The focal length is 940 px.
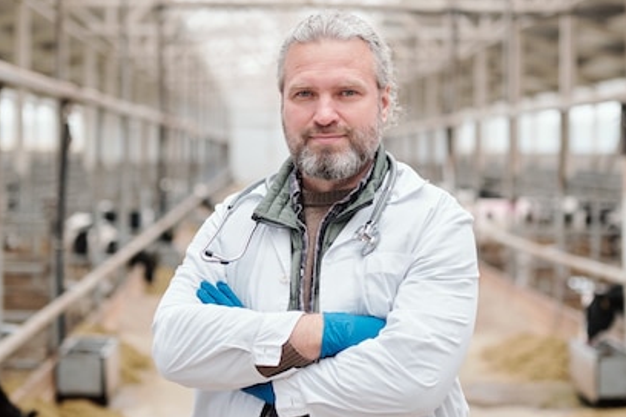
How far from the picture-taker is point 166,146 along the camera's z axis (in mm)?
11013

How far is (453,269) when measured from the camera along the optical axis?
182cm

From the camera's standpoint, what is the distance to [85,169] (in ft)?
57.0

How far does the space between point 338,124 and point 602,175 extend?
53.1ft

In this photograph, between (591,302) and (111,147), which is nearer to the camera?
(591,302)

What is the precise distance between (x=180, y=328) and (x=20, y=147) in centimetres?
1141

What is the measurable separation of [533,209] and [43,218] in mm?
6533

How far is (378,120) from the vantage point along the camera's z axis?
1.93 m

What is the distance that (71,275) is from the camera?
10316 millimetres

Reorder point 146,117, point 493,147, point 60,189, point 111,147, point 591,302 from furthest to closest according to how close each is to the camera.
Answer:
point 493,147
point 111,147
point 146,117
point 591,302
point 60,189

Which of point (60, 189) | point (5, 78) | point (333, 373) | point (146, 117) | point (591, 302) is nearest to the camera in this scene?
point (333, 373)

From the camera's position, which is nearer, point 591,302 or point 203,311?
point 203,311

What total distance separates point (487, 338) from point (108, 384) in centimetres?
379

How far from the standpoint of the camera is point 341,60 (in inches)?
73.6

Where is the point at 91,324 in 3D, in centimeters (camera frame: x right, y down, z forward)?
(-178, 93, 764)

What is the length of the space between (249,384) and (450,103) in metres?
9.37

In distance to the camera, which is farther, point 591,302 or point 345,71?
point 591,302

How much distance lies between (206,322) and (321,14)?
66 cm

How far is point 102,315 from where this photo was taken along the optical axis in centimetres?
794

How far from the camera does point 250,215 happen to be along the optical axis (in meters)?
1.97

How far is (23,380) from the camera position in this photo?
19.5 ft

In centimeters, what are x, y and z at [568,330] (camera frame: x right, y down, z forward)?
(214, 102, 791)

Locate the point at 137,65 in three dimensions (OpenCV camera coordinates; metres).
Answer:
(-3.37, -2.75, 18.12)
